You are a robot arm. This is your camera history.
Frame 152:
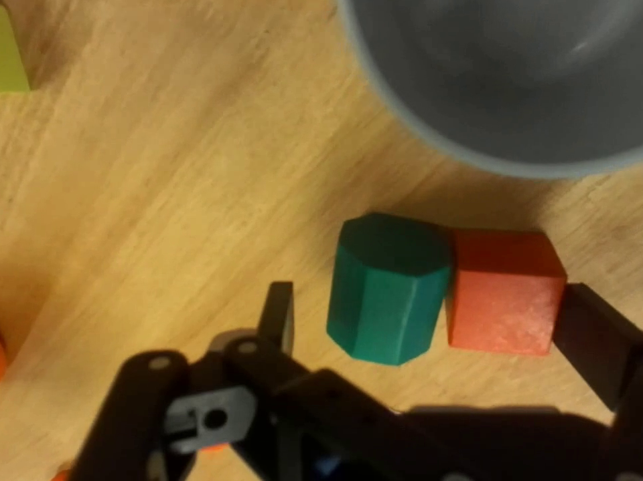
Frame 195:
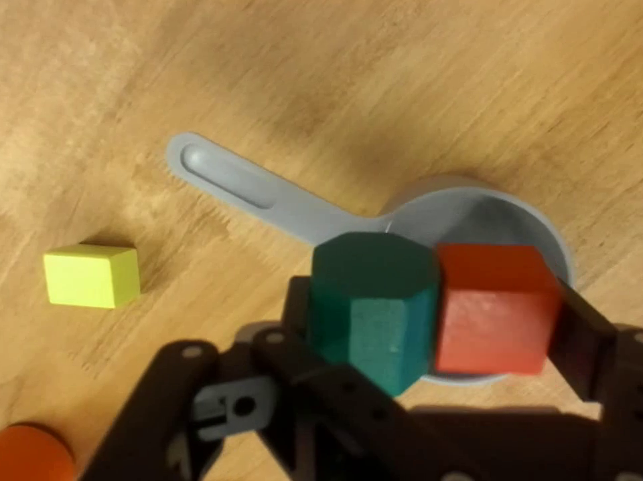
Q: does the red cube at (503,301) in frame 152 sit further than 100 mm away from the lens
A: Yep
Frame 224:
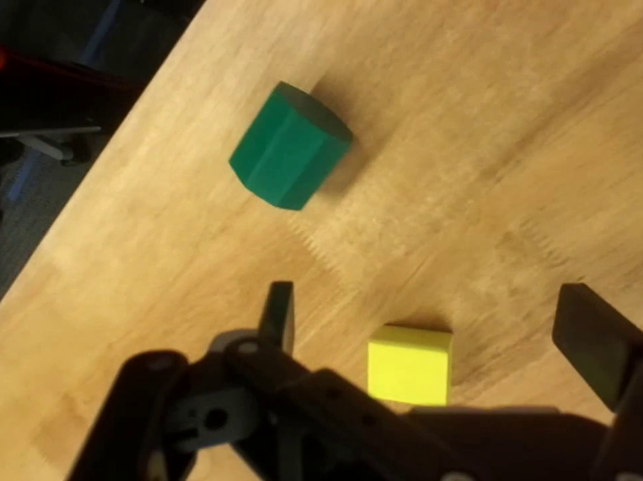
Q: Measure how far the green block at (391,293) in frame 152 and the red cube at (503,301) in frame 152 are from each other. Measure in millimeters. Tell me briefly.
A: The distance is about 35 mm.
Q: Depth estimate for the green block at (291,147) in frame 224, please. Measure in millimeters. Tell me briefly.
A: 183 mm.
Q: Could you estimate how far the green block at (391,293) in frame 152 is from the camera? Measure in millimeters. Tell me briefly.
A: I'd say 149 mm.
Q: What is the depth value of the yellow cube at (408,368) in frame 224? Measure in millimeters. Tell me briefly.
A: It's 207 mm away.
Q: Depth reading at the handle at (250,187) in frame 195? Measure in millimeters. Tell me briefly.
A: 192 mm.
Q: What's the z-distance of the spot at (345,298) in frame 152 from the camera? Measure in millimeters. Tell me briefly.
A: It's roughly 159 mm from the lens.
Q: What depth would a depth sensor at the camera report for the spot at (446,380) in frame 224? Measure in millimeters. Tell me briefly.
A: I'd estimate 204 mm.
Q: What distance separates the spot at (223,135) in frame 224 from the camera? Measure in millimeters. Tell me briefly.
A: It's roughly 239 mm from the lens.
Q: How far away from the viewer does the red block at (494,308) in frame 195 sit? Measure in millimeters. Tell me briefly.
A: About 140 mm.
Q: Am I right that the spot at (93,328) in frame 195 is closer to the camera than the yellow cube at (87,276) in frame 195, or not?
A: Nope
